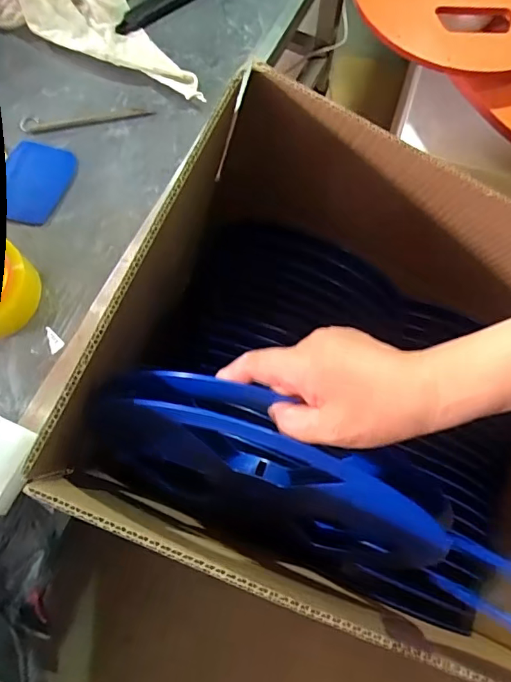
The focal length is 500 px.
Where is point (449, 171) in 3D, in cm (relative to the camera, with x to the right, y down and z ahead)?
(16.6, -14.5, 42.8)

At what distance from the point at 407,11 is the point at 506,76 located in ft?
0.430

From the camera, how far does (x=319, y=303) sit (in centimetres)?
61.0

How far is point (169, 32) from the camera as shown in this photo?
25.49 inches

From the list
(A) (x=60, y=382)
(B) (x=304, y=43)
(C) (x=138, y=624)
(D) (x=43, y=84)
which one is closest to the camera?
(A) (x=60, y=382)

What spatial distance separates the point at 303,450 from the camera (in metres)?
0.314

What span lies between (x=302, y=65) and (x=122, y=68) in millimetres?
564

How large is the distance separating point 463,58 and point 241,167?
0.269 m

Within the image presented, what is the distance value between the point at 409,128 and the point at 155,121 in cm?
33.8

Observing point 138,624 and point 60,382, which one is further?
point 138,624

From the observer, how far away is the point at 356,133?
1.393 feet

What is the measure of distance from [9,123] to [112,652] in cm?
79.4

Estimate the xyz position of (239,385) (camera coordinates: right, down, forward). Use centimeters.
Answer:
(-1.1, 2.9, 32.9)

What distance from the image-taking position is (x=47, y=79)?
2.048 feet

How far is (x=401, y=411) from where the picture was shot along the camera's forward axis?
0.283m

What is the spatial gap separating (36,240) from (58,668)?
0.707 m

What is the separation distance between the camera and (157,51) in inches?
24.81

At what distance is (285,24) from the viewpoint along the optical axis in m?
0.680

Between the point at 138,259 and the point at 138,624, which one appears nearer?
the point at 138,259

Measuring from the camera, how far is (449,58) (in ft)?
1.768

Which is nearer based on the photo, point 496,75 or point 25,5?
point 496,75

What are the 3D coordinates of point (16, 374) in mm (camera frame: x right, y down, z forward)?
(-253, 35, 526)

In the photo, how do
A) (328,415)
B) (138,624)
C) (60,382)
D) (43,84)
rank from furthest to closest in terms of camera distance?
(138,624)
(43,84)
(60,382)
(328,415)
